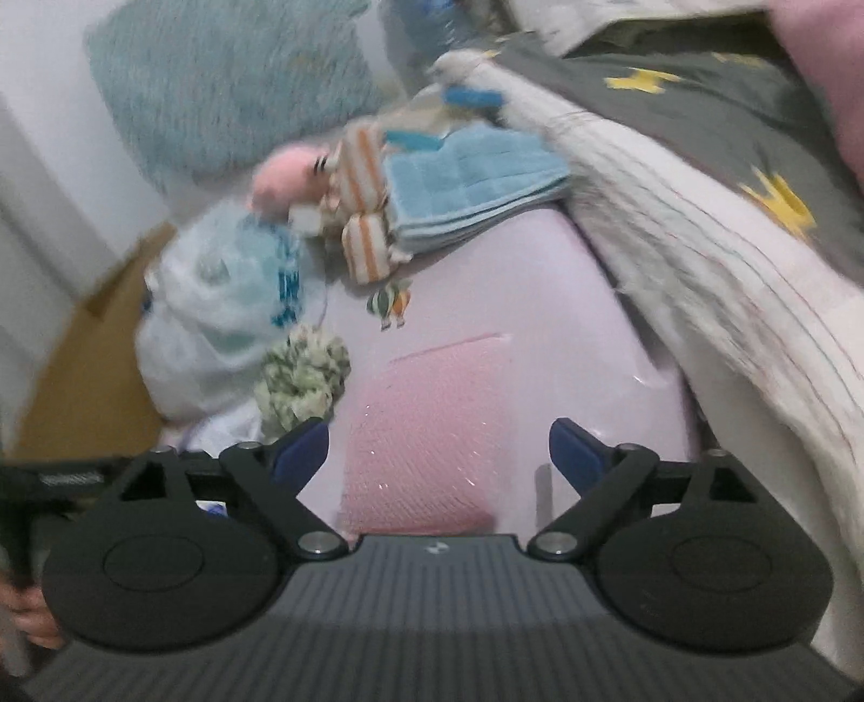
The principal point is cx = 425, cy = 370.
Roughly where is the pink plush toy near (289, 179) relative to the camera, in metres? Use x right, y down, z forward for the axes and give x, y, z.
(-0.148, -0.150, 0.358)
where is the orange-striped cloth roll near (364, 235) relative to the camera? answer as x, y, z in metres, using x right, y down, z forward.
(-0.062, -0.079, 0.319)
